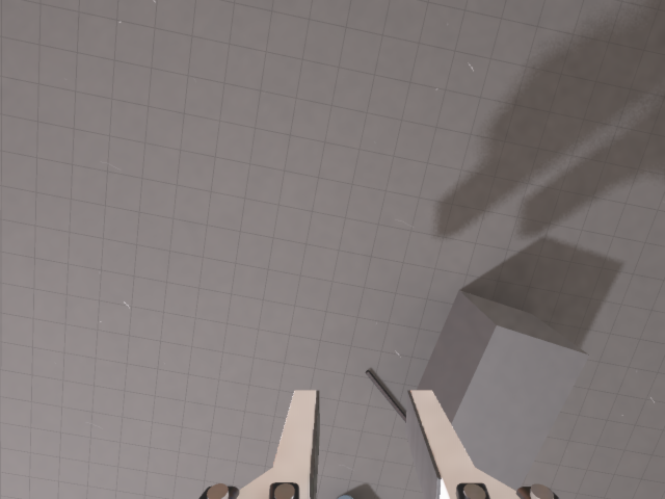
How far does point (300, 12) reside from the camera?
0.577 feet

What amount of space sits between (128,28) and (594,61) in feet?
0.764

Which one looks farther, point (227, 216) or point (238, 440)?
point (238, 440)

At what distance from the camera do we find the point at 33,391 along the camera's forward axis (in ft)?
0.719

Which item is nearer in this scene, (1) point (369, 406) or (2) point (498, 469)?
(2) point (498, 469)

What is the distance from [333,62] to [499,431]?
0.644ft

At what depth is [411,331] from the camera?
0.693 feet

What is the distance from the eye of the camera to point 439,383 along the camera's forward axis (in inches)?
7.63

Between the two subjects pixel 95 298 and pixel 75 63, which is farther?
pixel 95 298

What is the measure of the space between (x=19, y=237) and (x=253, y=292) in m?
0.132

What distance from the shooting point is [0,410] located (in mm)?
222

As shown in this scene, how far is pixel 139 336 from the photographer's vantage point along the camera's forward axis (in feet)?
0.695

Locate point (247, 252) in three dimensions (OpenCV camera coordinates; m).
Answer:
(-0.047, 0.001, 0.201)

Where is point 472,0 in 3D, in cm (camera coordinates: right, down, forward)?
(6.8, -12.1, 17.5)

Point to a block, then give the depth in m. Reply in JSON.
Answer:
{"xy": [501, 383], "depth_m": 0.165}

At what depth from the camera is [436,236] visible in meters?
0.199

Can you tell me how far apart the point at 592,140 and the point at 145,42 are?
0.234 metres

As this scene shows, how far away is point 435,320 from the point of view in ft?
0.688
